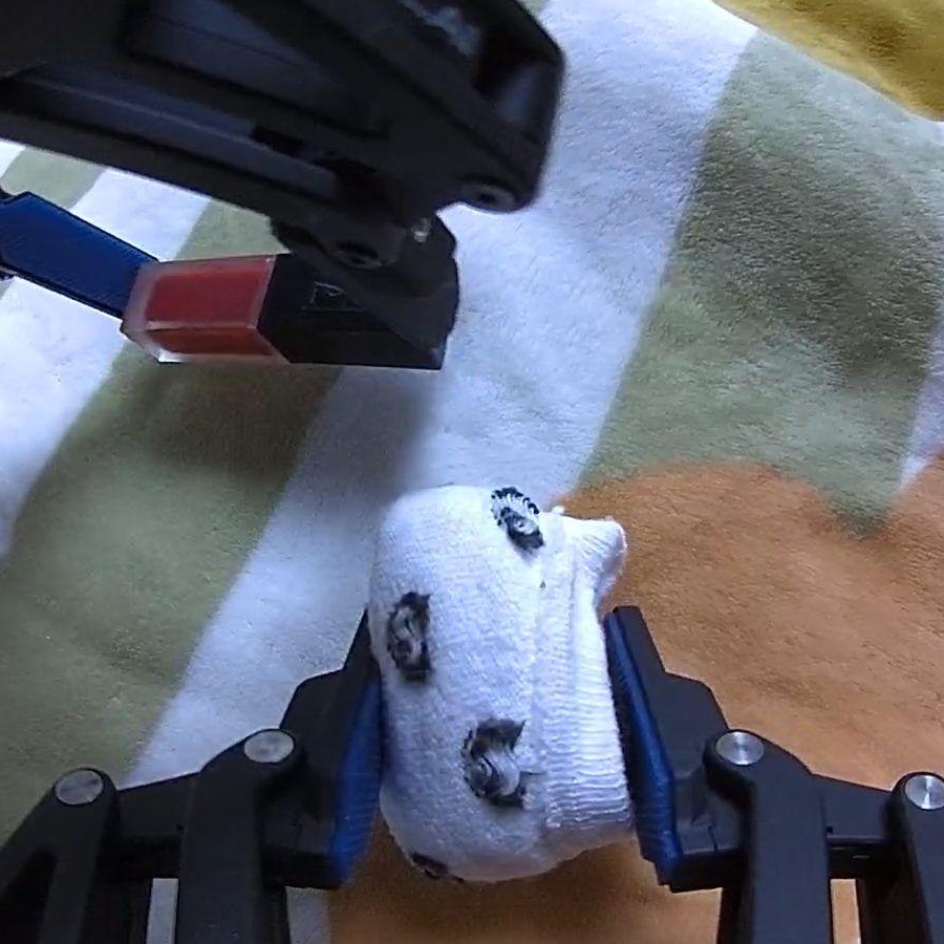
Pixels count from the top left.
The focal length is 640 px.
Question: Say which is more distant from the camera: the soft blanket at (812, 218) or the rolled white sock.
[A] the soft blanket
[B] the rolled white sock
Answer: A

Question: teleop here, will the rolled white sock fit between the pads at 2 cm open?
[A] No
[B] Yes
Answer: A

